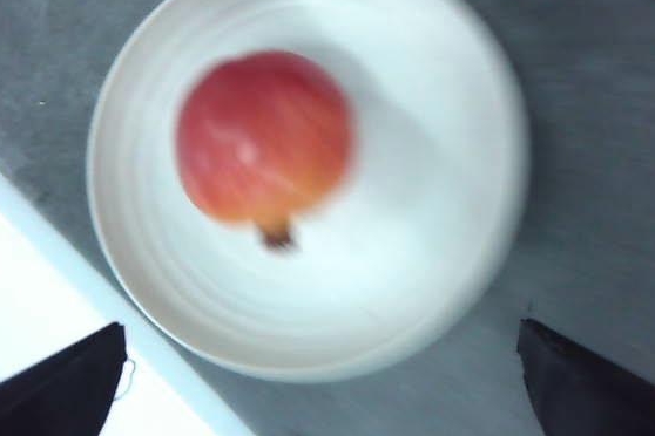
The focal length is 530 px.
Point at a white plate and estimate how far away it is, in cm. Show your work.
Pixel: (397, 254)
Endpoints: (88, 162), (526, 162)
Size in the image = 526 − 88 = 438 px
Physical size ≈ 20.6 cm
Distance from the camera = focal length × physical size ÷ size in the image = 530 × 20.6 ÷ 438 = 24.9 cm
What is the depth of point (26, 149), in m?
0.280
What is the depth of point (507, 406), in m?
0.264
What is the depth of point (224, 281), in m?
0.269
